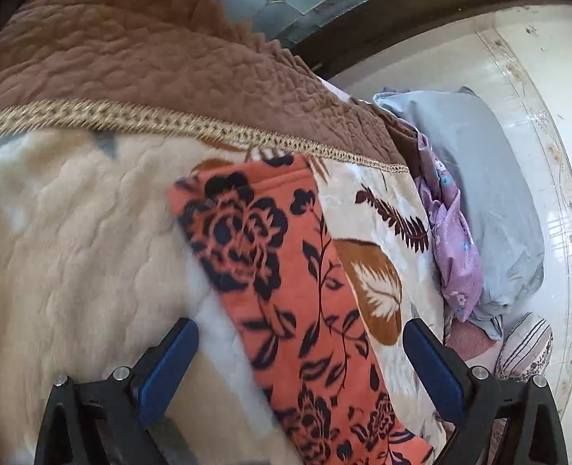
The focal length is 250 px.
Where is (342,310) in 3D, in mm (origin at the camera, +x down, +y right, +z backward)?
(66, 47, -199)

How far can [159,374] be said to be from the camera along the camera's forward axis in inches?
2.64

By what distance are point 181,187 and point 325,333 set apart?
0.462ft

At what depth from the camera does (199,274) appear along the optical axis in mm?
118

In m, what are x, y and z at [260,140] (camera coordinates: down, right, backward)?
(-0.069, -0.020, -0.178)

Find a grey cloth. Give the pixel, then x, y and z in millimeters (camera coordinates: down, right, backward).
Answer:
(494, 198), at (-89, 474, -419)

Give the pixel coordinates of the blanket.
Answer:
(78, 255)

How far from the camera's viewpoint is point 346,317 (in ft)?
0.66

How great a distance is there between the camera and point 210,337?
0.11 metres

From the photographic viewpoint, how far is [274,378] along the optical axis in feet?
0.43

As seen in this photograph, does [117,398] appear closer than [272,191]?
Yes

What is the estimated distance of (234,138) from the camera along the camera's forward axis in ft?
0.52

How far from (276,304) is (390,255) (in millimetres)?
222

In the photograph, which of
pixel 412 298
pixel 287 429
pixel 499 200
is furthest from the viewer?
pixel 499 200

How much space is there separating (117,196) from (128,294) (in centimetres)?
4.3

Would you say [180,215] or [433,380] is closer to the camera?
[433,380]

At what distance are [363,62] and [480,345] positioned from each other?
36.88 inches

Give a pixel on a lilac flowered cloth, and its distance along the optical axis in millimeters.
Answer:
(454, 235), 373 millimeters

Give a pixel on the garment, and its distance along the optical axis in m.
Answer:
[284, 279], 0.159 m

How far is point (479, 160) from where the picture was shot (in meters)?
0.43

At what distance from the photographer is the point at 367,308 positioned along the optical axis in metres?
0.24
